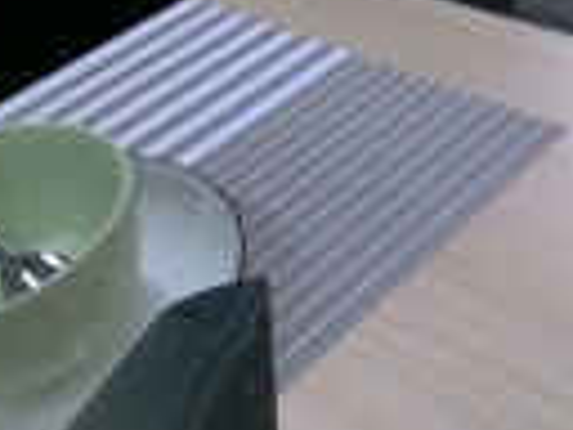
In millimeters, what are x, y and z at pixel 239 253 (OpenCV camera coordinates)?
(-17, 16, 402)

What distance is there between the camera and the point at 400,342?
1.277 feet

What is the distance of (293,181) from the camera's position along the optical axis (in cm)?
49.0

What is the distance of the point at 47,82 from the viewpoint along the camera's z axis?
0.618 m

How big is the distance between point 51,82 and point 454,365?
345mm

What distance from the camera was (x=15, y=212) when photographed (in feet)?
1.461

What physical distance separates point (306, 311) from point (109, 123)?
206mm

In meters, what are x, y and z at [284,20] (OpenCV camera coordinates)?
(0.001, -0.121, 0.626)

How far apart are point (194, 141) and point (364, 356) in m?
0.194

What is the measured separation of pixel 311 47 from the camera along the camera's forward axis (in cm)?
59.3

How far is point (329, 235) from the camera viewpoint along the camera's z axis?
453mm

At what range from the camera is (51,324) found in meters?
0.363

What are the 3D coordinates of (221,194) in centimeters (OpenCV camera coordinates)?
(-2.6, -0.8, 43.7)

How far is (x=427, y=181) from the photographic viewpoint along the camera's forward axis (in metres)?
0.467

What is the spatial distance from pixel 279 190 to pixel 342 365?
0.412 ft

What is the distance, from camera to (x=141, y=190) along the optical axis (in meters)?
0.473
